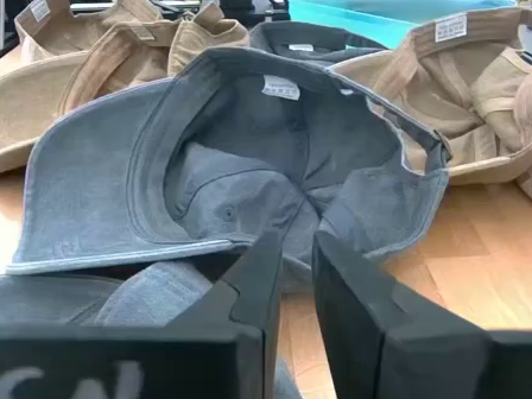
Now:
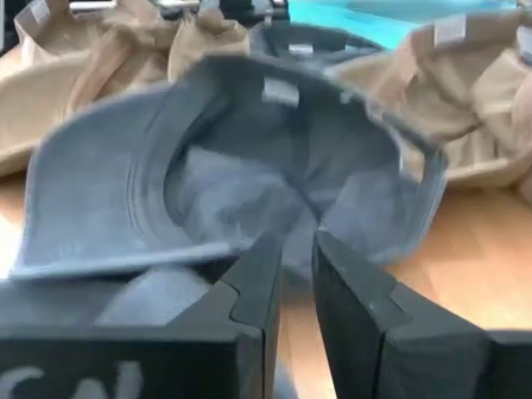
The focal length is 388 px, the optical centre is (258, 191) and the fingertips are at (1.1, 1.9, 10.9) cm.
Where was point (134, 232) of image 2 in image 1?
[133, 228]
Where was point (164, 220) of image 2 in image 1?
[163, 217]
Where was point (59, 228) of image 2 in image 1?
[58, 225]
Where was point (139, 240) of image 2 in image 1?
[138, 237]
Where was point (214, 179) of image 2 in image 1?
[214, 176]
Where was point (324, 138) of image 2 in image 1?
[325, 135]
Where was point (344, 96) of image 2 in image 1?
[345, 93]
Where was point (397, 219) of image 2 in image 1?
[398, 215]
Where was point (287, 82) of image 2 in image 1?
[288, 79]
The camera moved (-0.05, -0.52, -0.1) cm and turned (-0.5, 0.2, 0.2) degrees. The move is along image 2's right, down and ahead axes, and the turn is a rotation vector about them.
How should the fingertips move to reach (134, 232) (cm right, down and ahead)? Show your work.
In image 1: (133, 228)
Lens distortion: small
Without the rotation = (133, 228) rotated by (0.5, -0.2, -0.2) degrees = (132, 225)
Parallax in y = 225 - 232 = -7 px, too small to triangulate
Estimated depth: about 26.3 cm
Right of the camera = (x - centre x) * depth / focal length = (134 - 258) * 26.3 / 388 = -8.4 cm
Down from the camera = (y - centre y) * depth / focal length = (232 - 191) * 26.3 / 388 = 2.8 cm
From the fingertips = (right, down, depth) - fingertips = (-8.4, 2.8, 26.3) - (1.1, 1.9, 10.9) = (-9.5, 0.9, 15.4) cm
Between the fingers? no
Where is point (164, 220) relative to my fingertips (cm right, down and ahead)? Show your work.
In image 1: (163, 217)
Lens distortion: small
Without the rotation = (163, 217) rotated by (0.5, -0.2, -0.2) degrees = (162, 214)
Parallax in y = 214 - 220 = -6 px, too small to triangulate
Estimated depth: about 27.2 cm
Right of the camera = (x - centre x) * depth / focal length = (164 - 258) * 27.2 / 388 = -6.6 cm
Down from the camera = (y - centre y) * depth / focal length = (220 - 191) * 27.2 / 388 = 2.0 cm
From the fingertips = (right, down, depth) - fingertips = (-6.6, 2.0, 27.2) - (1.1, 1.9, 10.9) = (-7.7, 0.1, 16.3) cm
Between the fingers? no
